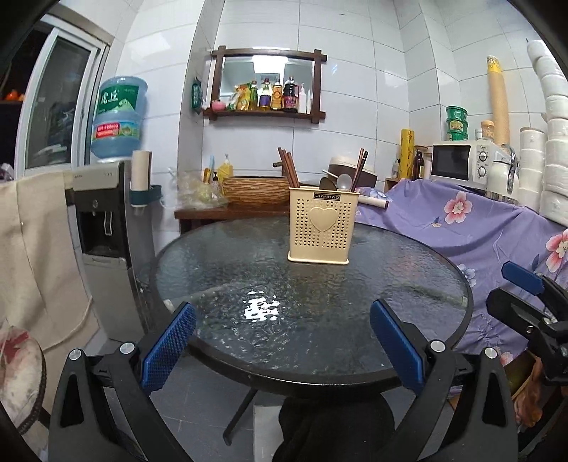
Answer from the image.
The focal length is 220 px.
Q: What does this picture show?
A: A gripper's view of a round, dark, glossy table with a utensil holder on it, in a white-tiled kitchen or dining area.
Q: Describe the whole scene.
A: A round, dark, shiny table fills the middle of a white-tiled room, with a cream container of utensils near its far edge. A water dispenser with a blue bottle stands on the left, and a microwave sits on a purple floral cloth on the right. Bottles line a mirrored wooden shelf on the back wall, and black gripper parts with blue pads show in the foreground.
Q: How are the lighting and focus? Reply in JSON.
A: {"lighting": "bright, with reflections on the tabletop", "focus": "mostly sharp"}
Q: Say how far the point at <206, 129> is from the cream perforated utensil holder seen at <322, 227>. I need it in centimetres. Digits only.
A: 120.9
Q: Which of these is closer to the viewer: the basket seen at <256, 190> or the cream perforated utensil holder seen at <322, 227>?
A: cream perforated utensil holder
